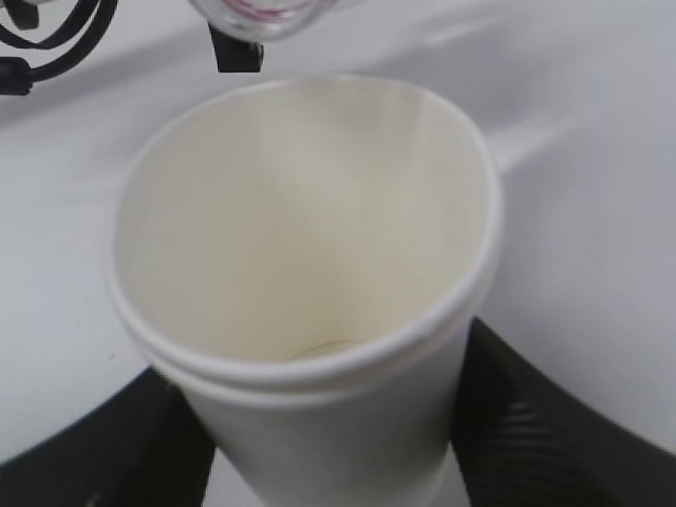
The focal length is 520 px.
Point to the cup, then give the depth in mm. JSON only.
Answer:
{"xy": [305, 255], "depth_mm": 139}

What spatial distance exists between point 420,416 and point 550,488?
1.12 inches

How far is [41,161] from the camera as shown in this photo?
319 millimetres

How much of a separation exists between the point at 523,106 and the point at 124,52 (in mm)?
311

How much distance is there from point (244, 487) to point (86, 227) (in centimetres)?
16.8

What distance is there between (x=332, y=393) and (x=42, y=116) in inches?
14.48

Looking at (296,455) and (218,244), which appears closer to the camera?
(296,455)

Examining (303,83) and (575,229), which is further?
(575,229)

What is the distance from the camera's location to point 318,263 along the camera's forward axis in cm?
14.2

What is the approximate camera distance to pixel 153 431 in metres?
0.076

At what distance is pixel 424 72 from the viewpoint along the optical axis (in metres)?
0.311

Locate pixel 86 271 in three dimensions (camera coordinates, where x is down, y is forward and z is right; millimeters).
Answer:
(17, 239, -117)

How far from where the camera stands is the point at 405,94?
0.346ft

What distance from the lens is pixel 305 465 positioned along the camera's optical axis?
0.297ft

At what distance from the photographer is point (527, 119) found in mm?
257

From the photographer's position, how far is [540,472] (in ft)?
0.227

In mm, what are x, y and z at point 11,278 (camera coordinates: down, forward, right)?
(21, 247, -155)

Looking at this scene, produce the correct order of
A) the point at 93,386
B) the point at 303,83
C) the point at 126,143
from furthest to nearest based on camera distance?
the point at 126,143 > the point at 93,386 > the point at 303,83
